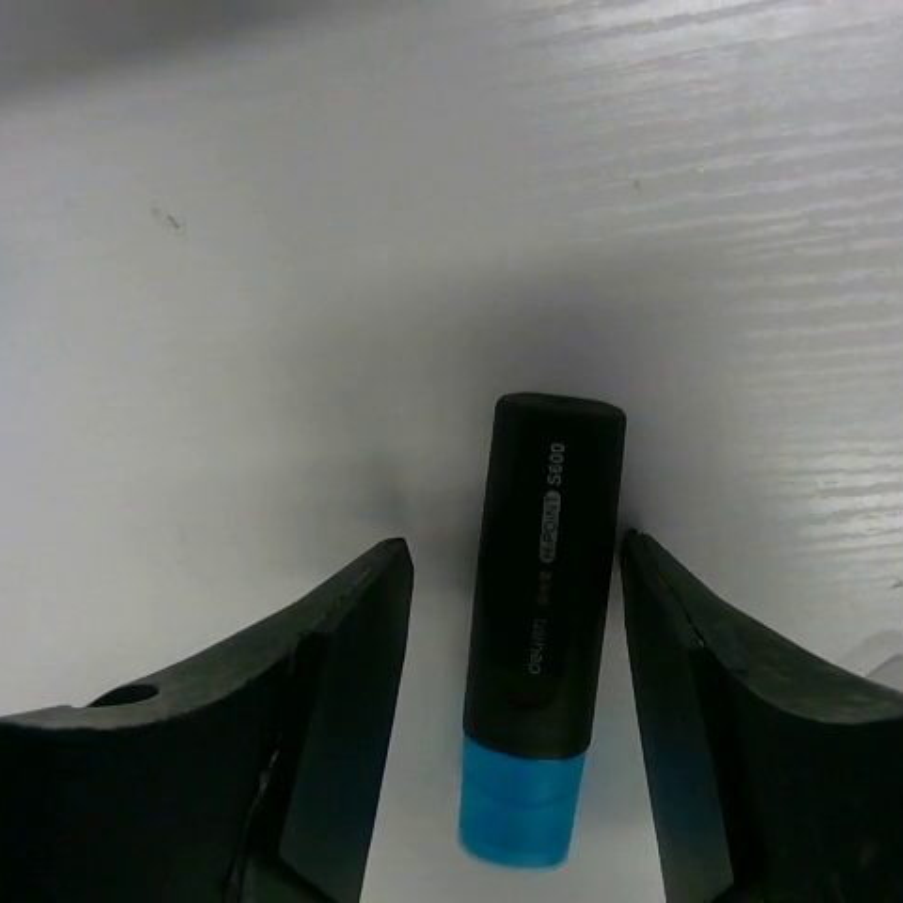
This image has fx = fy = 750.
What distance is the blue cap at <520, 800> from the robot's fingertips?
1.9 in
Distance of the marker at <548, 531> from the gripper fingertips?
0.6 in
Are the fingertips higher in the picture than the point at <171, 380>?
no
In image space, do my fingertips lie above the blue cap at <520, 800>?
yes
